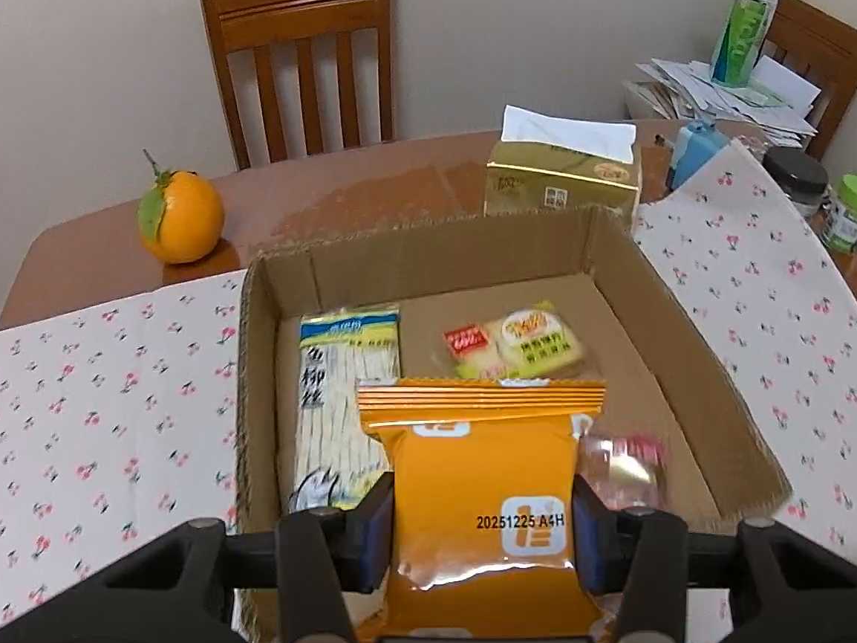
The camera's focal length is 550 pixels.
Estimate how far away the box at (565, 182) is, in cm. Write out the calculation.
Actual size ≈ 13.0 cm
Edge pixels: (487, 176), (640, 188)
Size in the image = √((640 − 487)² + (188 − 176)²) = 153 px
Distance from the camera = focal length × actual size ÷ size in the image = 550 × 13.0 ÷ 153 = 46.7 cm
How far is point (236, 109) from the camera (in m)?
0.970
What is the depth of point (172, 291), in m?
0.414
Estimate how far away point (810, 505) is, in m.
0.308
